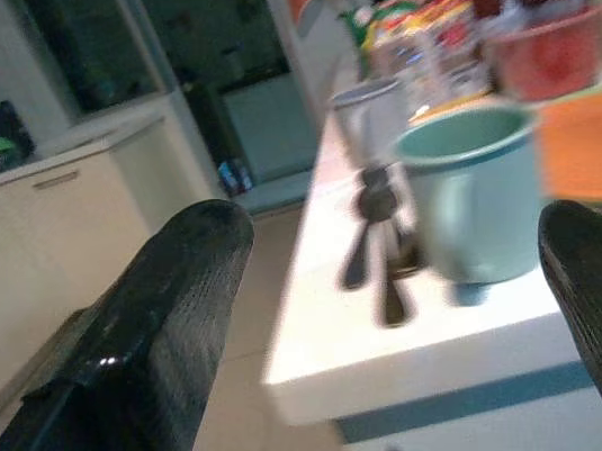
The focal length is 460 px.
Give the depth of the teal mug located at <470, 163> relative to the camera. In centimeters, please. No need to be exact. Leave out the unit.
23
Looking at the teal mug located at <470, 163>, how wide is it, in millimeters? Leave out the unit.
68
